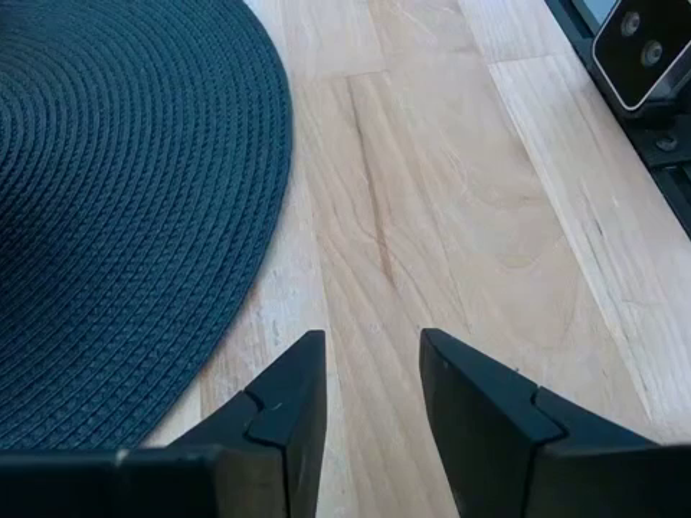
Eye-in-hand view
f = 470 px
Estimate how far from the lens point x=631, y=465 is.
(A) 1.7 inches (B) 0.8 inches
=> A
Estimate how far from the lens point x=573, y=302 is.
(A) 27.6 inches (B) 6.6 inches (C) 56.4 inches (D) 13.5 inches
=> B
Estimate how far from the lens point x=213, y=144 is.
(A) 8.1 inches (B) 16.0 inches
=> A
